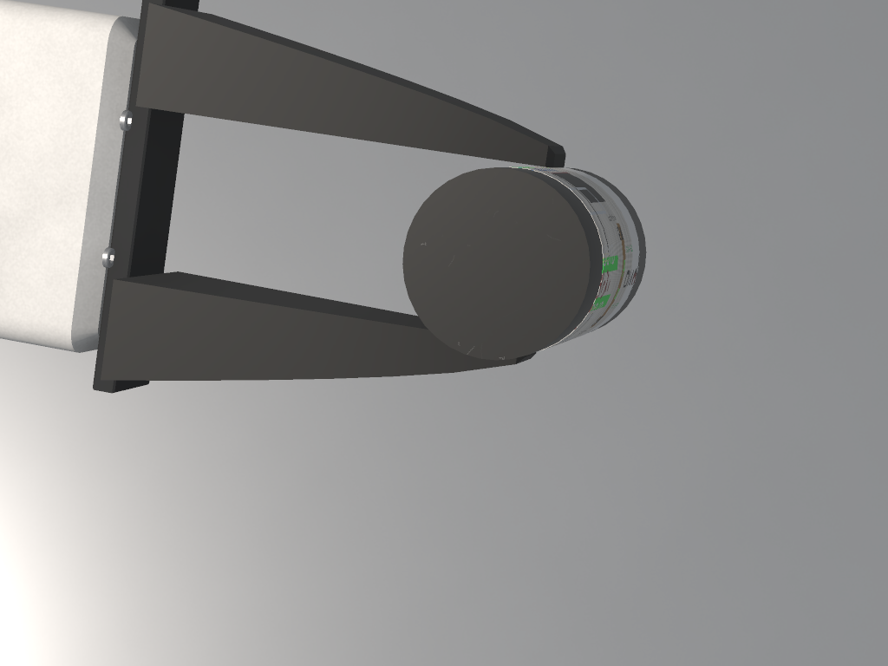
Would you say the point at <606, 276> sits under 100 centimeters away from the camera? Yes
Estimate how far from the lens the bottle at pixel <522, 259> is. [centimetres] Looks like 49.4 centimeters.
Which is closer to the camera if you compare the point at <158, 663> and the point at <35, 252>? Pretty sure it's the point at <35, 252>.
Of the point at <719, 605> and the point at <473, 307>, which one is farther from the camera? The point at <719, 605> sits farther back.
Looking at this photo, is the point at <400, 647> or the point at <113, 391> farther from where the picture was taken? The more distant is the point at <400, 647>.
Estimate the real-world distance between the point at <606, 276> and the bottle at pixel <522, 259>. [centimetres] ~2.5 centimeters
